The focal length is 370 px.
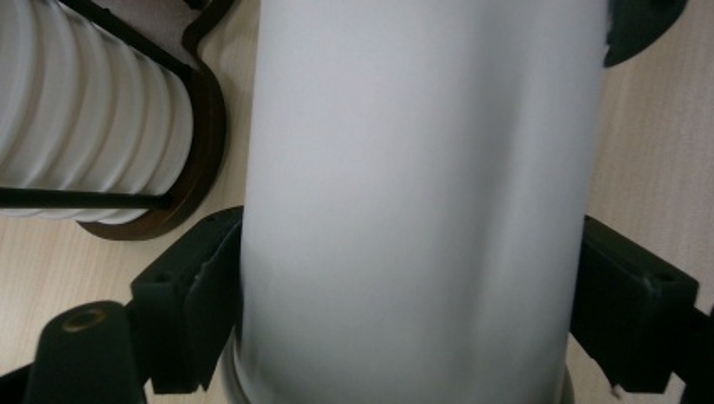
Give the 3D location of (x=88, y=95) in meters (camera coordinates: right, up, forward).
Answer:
(-0.094, 0.037, 0.126)

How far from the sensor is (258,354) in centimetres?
6.4

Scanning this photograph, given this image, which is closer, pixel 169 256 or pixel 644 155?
pixel 169 256

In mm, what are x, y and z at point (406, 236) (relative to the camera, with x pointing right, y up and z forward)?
(7, -5, 50)

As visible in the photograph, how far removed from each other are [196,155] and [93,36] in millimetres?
59

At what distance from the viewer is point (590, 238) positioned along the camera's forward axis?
0.222 ft

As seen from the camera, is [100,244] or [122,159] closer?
[122,159]

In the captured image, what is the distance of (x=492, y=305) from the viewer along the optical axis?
5.1cm

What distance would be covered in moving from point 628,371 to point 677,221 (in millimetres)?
85

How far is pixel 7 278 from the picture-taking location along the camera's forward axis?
0.737 ft

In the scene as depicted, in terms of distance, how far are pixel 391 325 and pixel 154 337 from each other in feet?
0.14

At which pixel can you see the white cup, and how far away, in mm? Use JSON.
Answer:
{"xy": [413, 202], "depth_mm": 49}

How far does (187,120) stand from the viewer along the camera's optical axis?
16.8 cm

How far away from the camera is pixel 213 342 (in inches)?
2.84

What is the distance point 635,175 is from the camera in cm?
12.2

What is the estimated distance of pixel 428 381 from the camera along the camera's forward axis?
0.168ft

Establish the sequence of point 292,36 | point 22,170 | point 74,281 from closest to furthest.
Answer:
point 292,36 < point 22,170 < point 74,281
